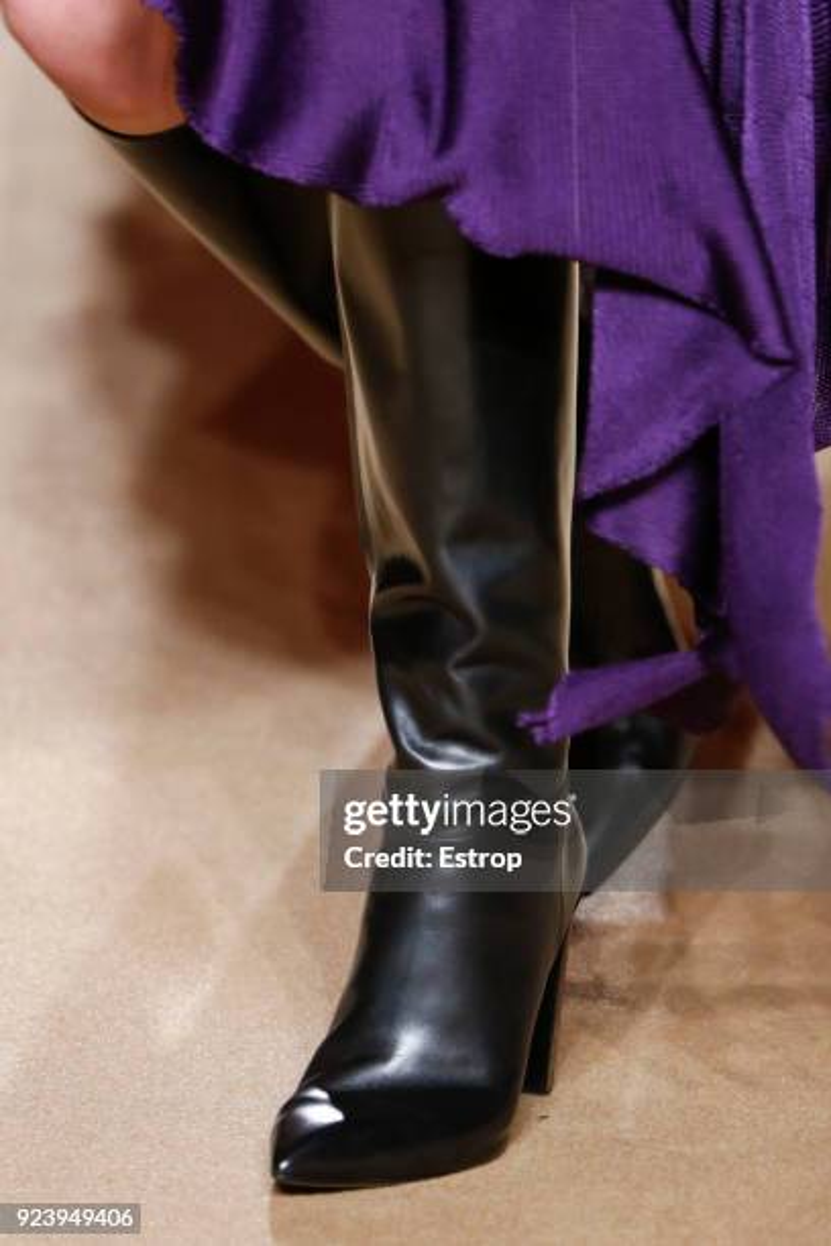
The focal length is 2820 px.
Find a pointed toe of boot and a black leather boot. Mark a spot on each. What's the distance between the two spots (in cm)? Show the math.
Pointed toe of boot: at (377, 1141), depth ≈ 134.5 cm
Black leather boot: at (453, 689), depth ≈ 140.5 cm
Difference in the image plane ≈ 21.7 cm
Depth difference = 140.5 - 134.5 = 6.0 cm
Straight-line distance = sqrt(difference in the image plane^2 + depth difference^2) = sqrt(21.7^2 + 6.0^2) = 22.5 cm
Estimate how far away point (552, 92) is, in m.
1.28
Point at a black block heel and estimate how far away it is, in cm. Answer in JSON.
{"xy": [546, 1029], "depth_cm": 143.5}
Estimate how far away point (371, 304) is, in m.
1.36
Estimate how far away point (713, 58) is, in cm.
132.0
